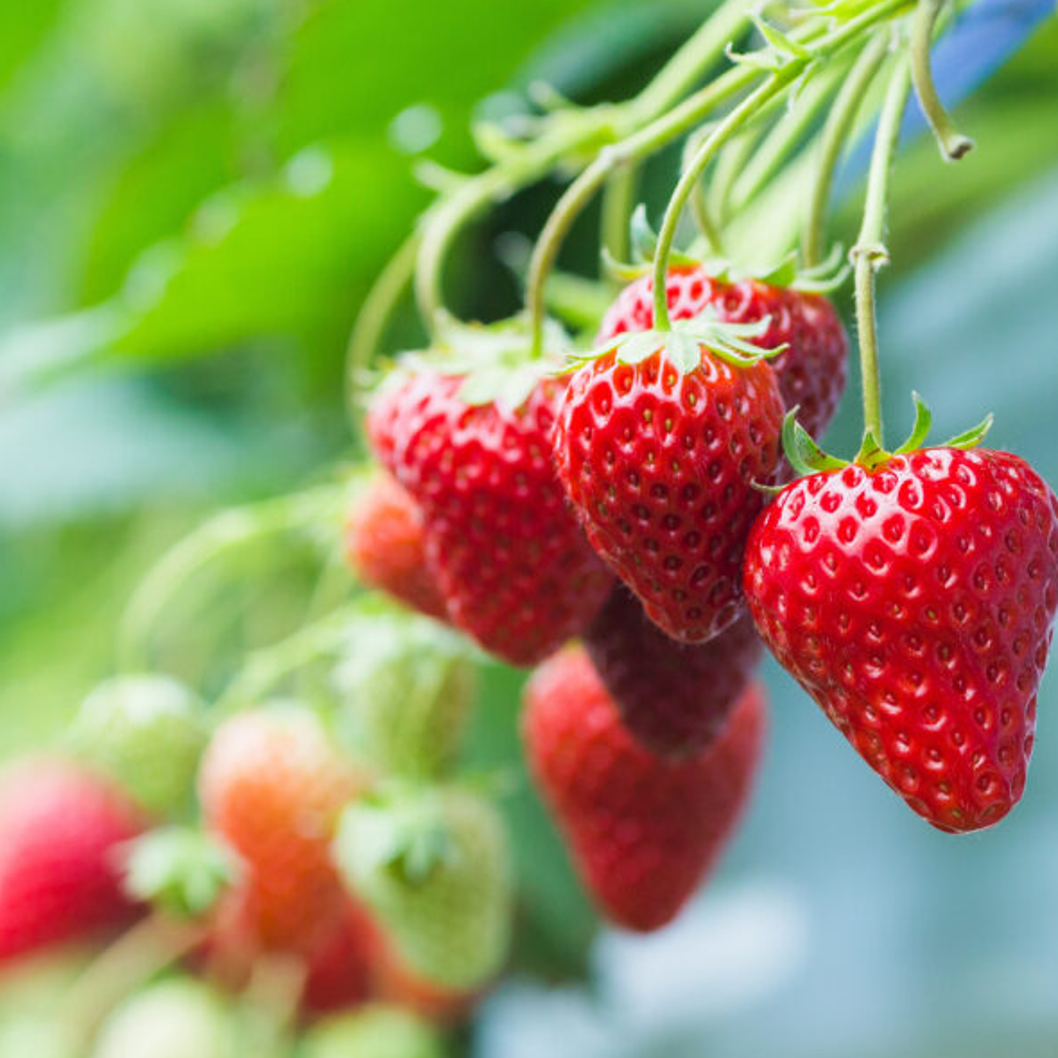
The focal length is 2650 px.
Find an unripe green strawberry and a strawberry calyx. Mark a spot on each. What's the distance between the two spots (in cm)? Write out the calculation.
Unripe green strawberry: at (433, 879), depth ≈ 40.6 cm
Strawberry calyx: at (687, 343), depth ≈ 29.4 cm
Gap across the image ≈ 8.1 cm
Depth gap = 40.6 - 29.4 = 11.2 cm
Straight-line distance = √(gap across the image² + depth gap²) = √(8.1² + 11.2²) = 13.8 cm
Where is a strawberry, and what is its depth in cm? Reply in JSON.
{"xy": [920, 615], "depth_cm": 28.7}
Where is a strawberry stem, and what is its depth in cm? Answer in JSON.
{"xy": [874, 248], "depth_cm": 28.0}
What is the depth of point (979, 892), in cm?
52.2
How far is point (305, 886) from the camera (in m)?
0.461
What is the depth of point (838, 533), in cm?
28.4
